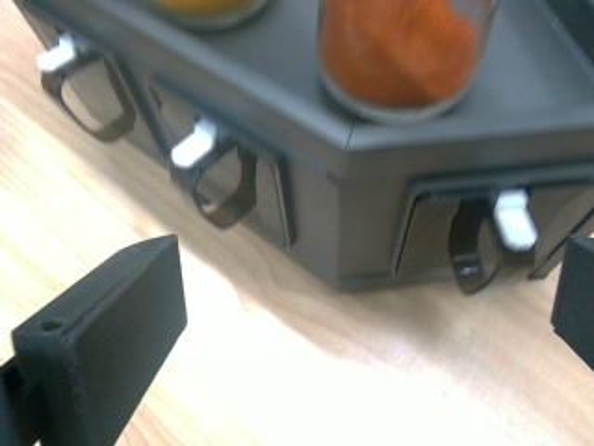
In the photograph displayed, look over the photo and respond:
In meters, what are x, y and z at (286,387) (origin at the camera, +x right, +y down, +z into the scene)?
(-0.005, 0.086, 0.212)

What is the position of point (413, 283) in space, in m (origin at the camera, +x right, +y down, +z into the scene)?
(0.068, 0.035, 0.232)

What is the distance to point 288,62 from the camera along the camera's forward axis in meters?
0.17

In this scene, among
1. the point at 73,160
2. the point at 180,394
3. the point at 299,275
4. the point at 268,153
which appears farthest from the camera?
the point at 73,160

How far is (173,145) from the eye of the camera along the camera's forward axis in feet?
0.78

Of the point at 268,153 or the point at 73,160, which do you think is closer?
the point at 268,153

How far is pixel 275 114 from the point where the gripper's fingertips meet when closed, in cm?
5.8

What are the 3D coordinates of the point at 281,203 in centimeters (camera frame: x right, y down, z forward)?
(-0.7, -0.9, 18.0)

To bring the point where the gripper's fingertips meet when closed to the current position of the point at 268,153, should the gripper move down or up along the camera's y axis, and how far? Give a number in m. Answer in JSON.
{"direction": "up", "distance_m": 0.033}

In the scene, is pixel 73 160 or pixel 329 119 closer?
pixel 329 119

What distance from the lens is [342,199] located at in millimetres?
150

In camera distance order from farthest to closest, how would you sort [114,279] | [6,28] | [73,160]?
[6,28] → [73,160] → [114,279]

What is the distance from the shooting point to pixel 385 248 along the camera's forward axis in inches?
7.31

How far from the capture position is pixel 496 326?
220 millimetres

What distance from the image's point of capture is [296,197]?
0.18 metres

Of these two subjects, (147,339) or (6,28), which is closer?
(147,339)

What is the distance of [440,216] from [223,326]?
0.14 metres

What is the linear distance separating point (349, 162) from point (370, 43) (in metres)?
0.04

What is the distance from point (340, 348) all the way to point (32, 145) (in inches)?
10.70

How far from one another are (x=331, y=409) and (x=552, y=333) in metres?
0.13

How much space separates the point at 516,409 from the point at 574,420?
0.03m

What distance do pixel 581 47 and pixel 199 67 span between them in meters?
0.16

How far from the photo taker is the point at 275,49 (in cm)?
17.8

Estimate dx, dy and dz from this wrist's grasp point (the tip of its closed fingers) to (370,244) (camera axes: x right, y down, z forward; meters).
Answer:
(0.015, 0.003, 0.071)

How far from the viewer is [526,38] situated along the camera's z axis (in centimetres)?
17.4

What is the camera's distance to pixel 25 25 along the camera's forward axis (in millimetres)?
402

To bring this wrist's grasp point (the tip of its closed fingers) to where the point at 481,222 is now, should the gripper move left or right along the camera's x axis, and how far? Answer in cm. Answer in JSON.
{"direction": "right", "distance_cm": 5.6}
